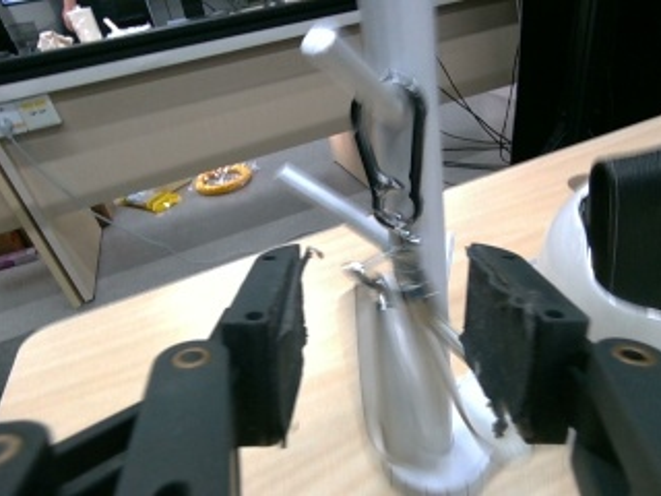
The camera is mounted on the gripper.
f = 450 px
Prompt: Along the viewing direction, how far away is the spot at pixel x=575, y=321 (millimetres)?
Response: Close to 71mm.

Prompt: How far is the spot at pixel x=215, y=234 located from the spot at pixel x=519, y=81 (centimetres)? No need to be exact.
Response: Roughly 140cm.

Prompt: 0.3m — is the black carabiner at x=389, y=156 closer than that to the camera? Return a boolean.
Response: true

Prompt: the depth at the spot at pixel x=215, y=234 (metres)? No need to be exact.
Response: 2.07m from the camera.

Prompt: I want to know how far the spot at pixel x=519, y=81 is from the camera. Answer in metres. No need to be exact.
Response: The camera is 1.27m from the spot at pixel x=519, y=81.

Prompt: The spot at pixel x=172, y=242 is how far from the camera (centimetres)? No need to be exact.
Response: Depth: 207cm.

